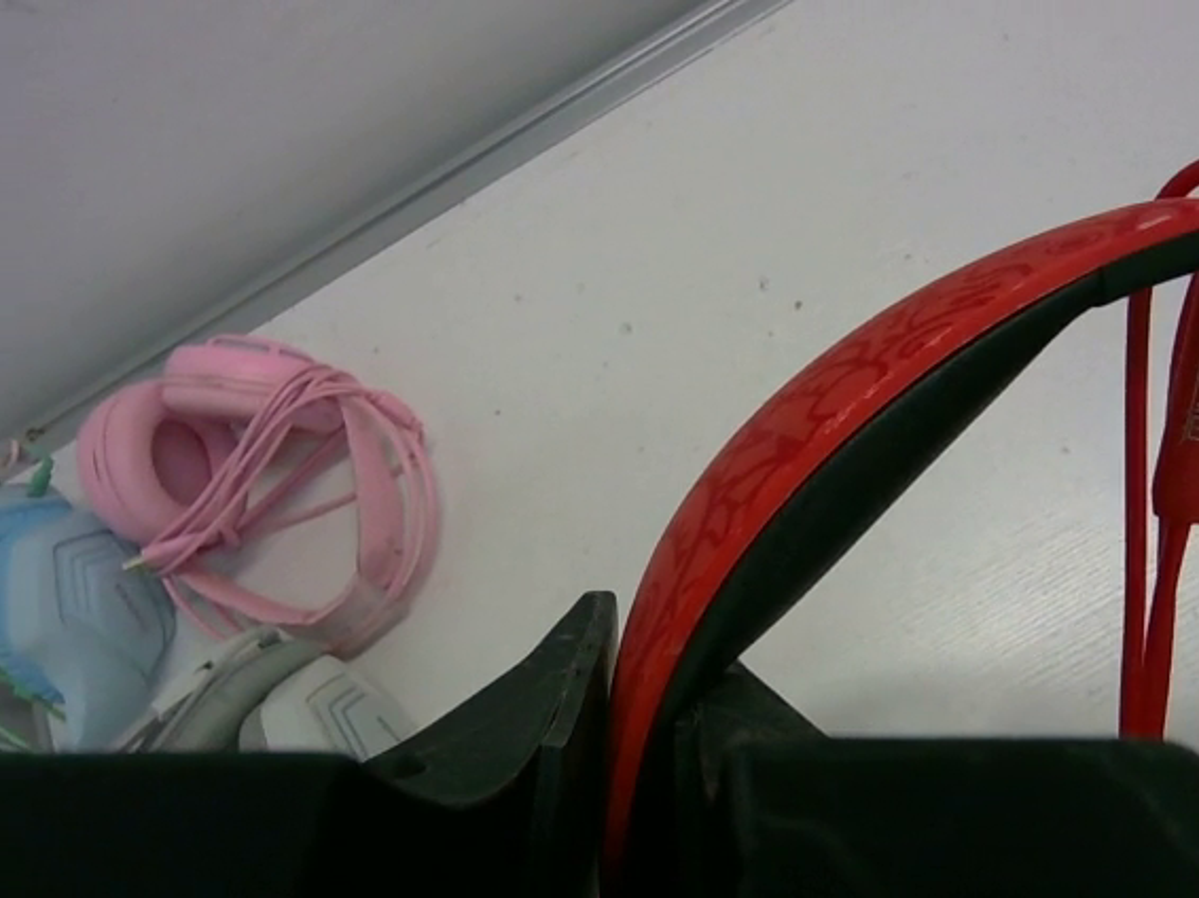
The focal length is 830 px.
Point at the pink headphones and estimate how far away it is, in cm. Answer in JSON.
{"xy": [176, 450], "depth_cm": 50.8}
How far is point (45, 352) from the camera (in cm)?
62.4
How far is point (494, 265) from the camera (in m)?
0.56
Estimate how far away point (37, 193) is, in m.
0.53
